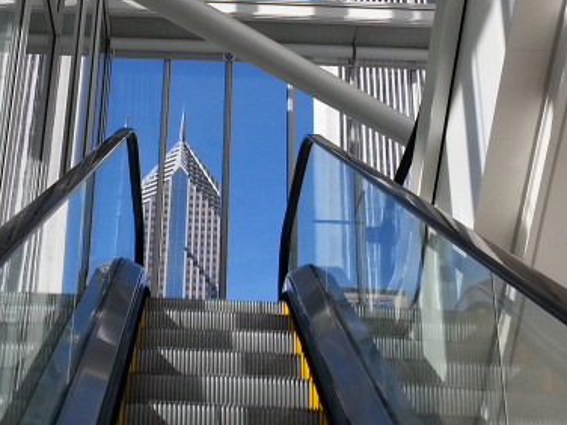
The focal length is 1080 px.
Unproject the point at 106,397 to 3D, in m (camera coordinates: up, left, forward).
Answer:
(-0.70, 0.67, 4.05)

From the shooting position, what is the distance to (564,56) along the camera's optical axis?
16.7 ft

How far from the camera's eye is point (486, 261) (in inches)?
121

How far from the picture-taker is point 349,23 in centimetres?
1448

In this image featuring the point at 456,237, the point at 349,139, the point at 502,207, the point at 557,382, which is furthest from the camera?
the point at 349,139

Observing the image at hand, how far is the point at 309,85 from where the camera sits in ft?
34.3

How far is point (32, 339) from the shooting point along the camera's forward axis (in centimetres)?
348

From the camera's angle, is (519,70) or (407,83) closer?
(519,70)

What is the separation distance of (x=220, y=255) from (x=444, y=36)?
28.0ft

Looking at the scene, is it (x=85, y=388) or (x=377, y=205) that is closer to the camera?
(x=85, y=388)

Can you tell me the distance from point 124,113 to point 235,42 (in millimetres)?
4696

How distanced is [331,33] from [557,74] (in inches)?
385

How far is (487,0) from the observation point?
5749 millimetres

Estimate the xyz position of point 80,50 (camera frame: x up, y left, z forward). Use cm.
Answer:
(161, 200, 1053)

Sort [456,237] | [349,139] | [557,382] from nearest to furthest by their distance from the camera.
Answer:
1. [557,382]
2. [456,237]
3. [349,139]

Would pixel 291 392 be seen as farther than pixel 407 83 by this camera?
No

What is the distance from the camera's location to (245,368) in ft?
17.8

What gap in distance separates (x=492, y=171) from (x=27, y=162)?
12.0ft

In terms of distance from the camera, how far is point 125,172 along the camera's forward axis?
714 centimetres

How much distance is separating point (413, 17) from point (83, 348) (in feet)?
35.3

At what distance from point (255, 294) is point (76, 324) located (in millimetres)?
10219

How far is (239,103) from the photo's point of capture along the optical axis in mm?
14944

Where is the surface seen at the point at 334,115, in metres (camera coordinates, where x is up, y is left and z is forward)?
(1.31, -0.67, 14.67)
